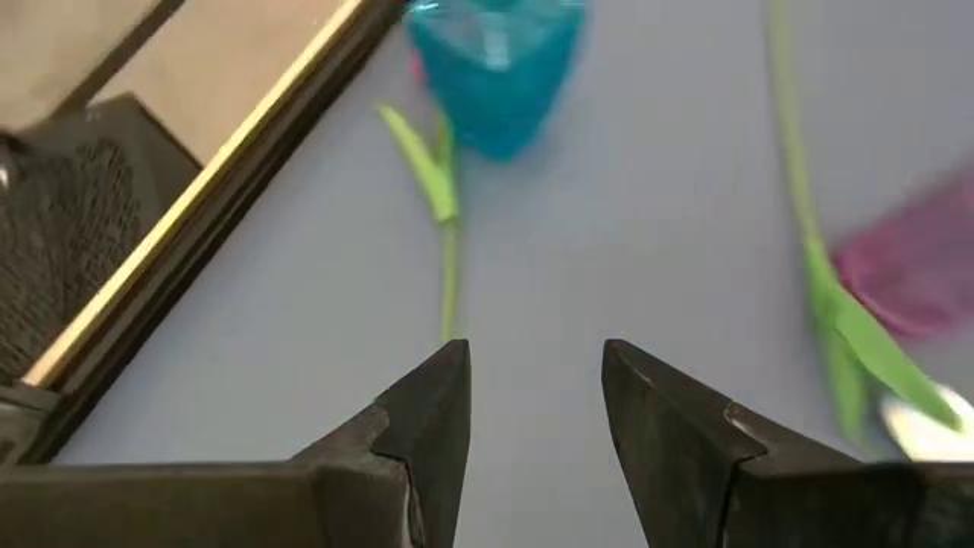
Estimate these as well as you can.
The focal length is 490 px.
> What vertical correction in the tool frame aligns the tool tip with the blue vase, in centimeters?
7.9 up
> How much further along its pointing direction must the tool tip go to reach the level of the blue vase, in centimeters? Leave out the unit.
15.1
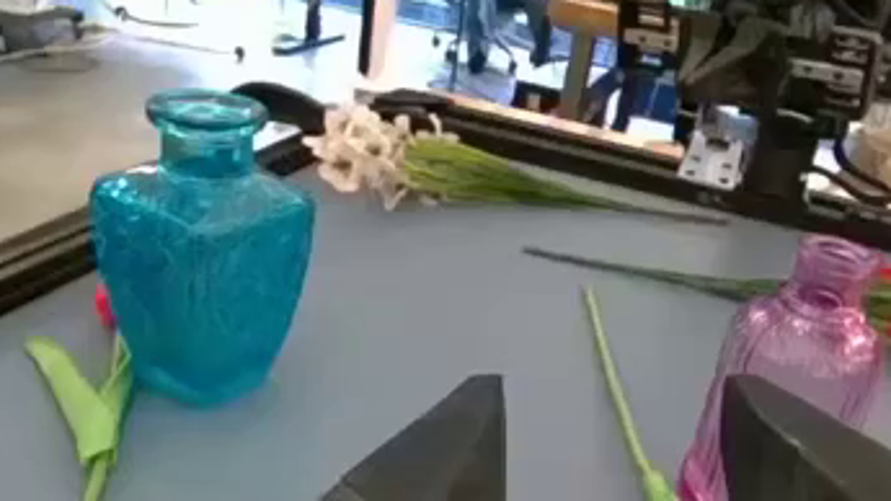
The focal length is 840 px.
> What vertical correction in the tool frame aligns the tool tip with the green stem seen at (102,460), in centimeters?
12.5 down
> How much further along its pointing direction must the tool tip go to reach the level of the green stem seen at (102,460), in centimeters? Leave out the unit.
18.3
